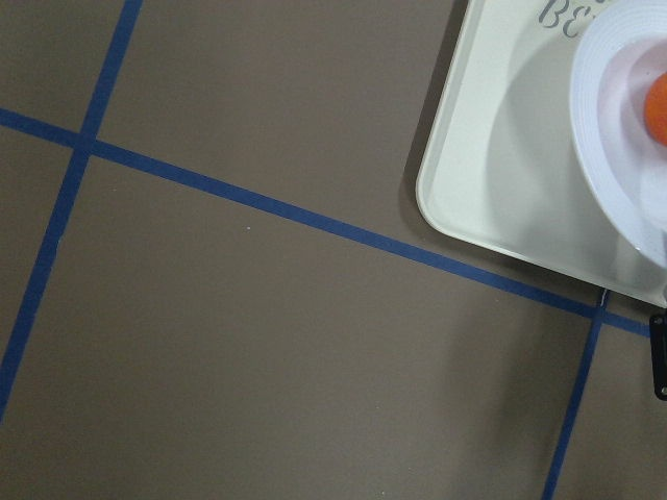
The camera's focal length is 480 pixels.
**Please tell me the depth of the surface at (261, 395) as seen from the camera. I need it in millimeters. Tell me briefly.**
The surface at (261, 395) is at a depth of 332 mm.

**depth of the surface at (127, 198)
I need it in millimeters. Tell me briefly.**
The surface at (127, 198) sits 313 mm from the camera.

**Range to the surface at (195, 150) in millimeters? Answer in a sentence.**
The photo places the surface at (195, 150) at a depth of 322 mm.

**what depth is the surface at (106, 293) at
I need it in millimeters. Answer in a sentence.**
From the viewpoint of this photo, the surface at (106, 293) is 310 mm away.

